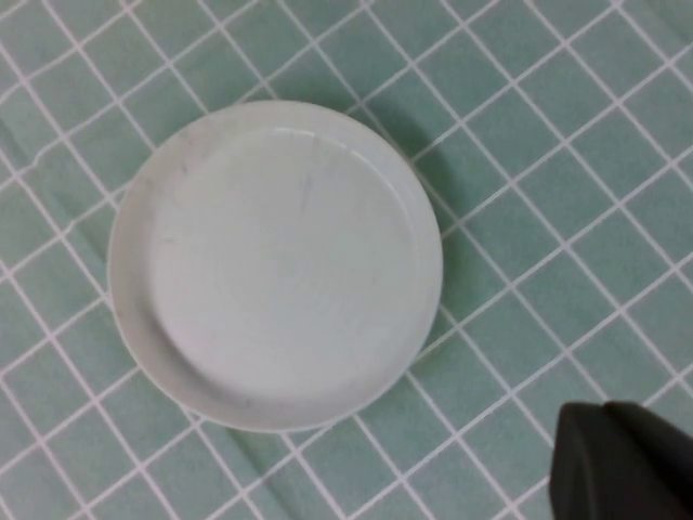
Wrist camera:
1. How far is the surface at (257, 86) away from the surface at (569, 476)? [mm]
A string stretched from the surface at (257, 86) to the surface at (569, 476) would measure 357 mm.
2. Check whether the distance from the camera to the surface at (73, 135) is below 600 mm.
Yes.
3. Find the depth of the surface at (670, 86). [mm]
The surface at (670, 86) is at a depth of 396 mm.
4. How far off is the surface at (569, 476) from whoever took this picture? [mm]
The estimated depth of the surface at (569, 476) from the camera is 105 mm.
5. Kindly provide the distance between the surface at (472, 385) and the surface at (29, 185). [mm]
The real-world distance between the surface at (472, 385) and the surface at (29, 185) is approximately 303 mm.
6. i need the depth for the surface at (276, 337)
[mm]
Looking through the camera, the surface at (276, 337) is about 393 mm away.
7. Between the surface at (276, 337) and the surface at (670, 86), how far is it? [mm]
The distance separating the surface at (670, 86) and the surface at (276, 337) is roughly 281 mm.
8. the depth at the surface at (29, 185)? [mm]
In this image, the depth of the surface at (29, 185) is roughly 421 mm.
